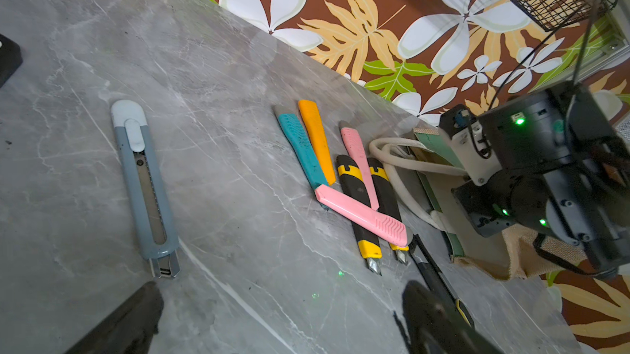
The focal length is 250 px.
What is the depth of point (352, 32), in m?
0.536
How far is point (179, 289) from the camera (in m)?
0.193
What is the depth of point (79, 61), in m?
0.250
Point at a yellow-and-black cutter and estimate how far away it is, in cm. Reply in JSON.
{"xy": [349, 171], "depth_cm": 36.3}
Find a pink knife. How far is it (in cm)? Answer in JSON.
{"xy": [351, 136], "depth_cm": 42.3}
